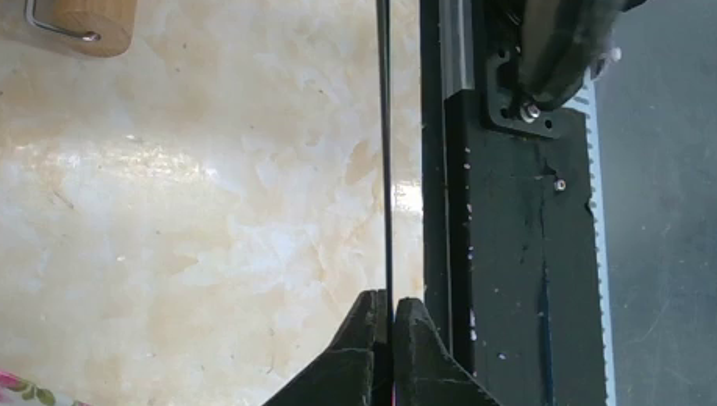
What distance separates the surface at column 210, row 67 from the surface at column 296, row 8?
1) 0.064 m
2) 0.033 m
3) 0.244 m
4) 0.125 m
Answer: 1)
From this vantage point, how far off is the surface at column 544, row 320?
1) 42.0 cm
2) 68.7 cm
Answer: 1)
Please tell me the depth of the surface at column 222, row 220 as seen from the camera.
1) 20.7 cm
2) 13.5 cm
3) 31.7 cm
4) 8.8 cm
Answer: 3)
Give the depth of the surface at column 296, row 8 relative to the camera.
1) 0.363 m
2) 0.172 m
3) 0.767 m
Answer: 1)
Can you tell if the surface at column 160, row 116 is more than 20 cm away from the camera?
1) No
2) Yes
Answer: 2)
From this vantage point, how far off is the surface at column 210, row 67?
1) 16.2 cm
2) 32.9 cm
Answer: 2)
